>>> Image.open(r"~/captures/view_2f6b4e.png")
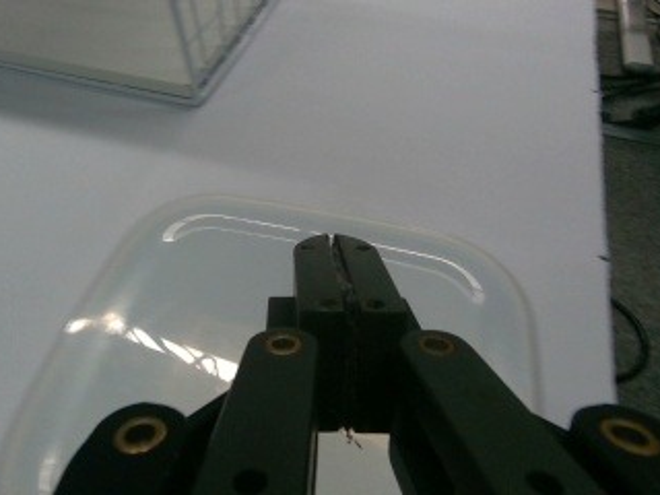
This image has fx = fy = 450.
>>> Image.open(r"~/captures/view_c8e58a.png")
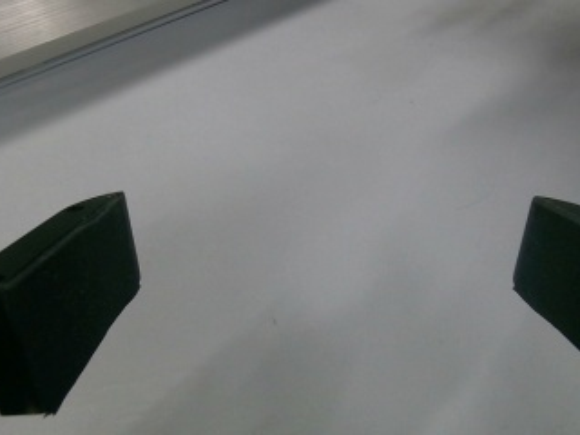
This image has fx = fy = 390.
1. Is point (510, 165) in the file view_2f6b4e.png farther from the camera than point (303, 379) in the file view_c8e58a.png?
Yep.
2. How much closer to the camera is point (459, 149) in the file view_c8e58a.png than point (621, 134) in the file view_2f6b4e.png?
102 cm.
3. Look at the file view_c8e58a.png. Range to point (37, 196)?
Roughly 17 cm.
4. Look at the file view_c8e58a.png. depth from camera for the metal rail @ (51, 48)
Roughly 22 cm.
